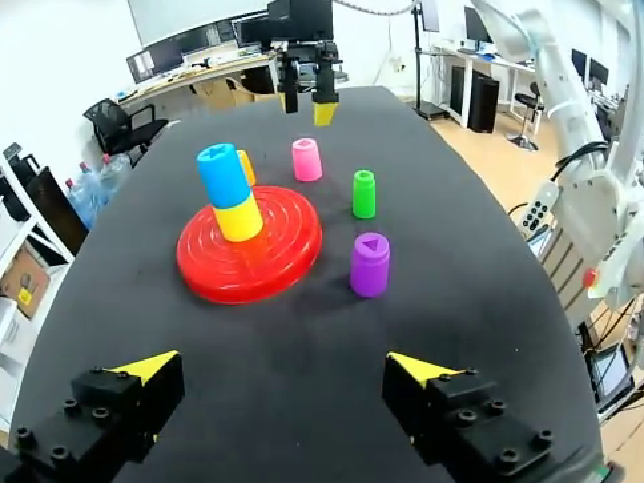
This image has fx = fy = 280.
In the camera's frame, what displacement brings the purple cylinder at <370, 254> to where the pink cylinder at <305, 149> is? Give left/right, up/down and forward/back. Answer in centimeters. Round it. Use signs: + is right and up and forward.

(-4, 15, 15)

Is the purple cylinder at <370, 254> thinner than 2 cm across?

no

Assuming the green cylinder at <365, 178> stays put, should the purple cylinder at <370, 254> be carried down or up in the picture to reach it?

up

